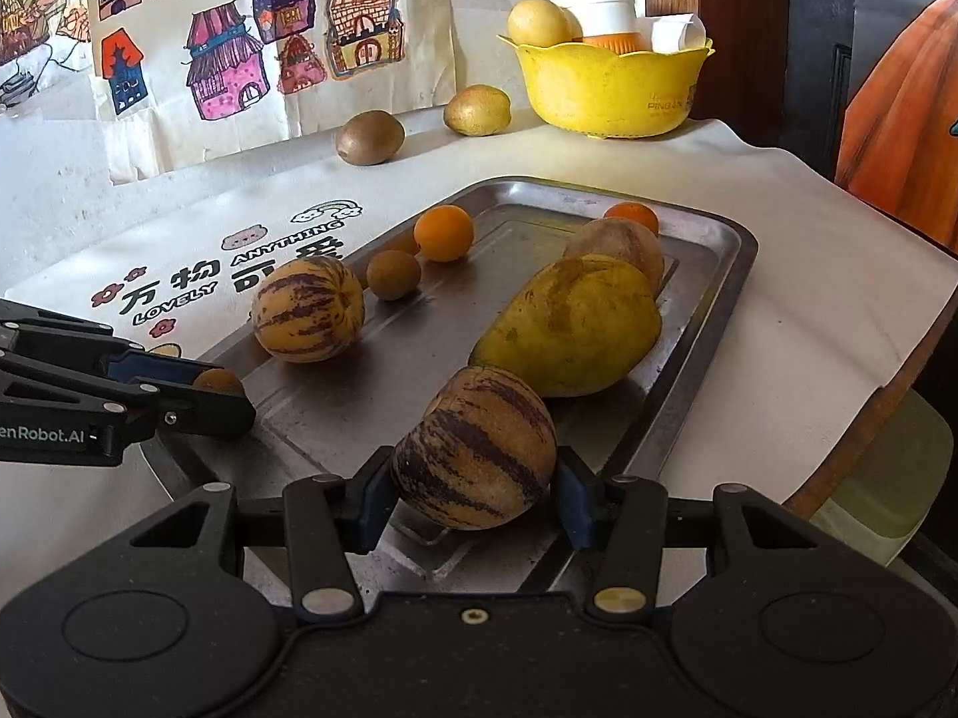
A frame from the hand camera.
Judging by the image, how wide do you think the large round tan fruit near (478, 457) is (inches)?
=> I'd say 1.4 in.
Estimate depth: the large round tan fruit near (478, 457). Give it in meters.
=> 0.116 m.
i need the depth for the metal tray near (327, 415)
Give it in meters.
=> The camera is 0.209 m from the metal tray near (327, 415).
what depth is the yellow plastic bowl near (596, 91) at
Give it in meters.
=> Somewhere near 0.397 m.
